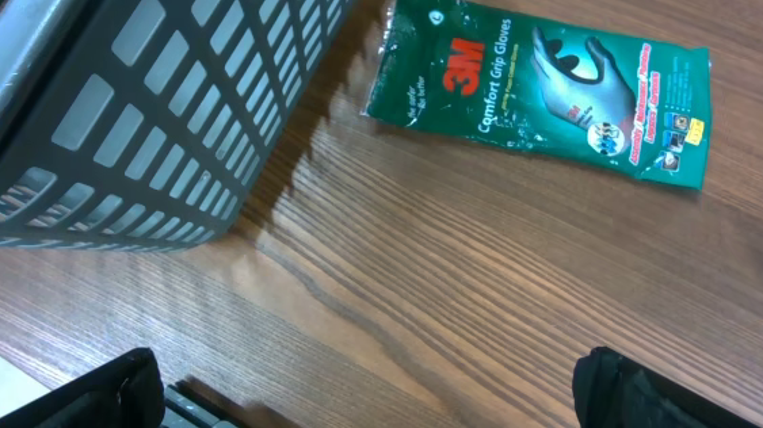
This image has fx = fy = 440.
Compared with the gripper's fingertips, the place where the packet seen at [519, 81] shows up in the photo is higher.
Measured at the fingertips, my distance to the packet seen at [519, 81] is 35.1 centimetres.
